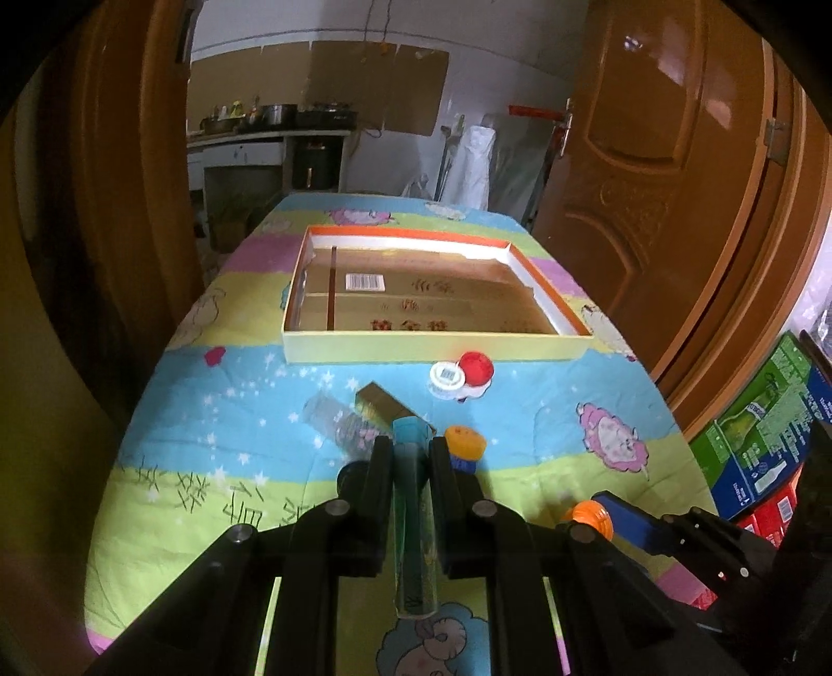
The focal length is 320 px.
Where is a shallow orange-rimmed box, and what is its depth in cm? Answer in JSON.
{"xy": [570, 339], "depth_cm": 28.7}
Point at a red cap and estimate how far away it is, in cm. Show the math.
Location: (478, 369)
Opposite edges: (470, 351), (483, 384)
Span in the image = sqrt((483 - 470)^2 + (384 - 351)^2) = 35 px
Physical span: about 3.1 cm
Depth = focal length * physical span / span in the image = 320 * 3.1 / 35 = 28.3 cm
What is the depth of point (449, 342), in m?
0.261
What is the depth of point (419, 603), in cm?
9.0
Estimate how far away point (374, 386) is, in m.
0.226
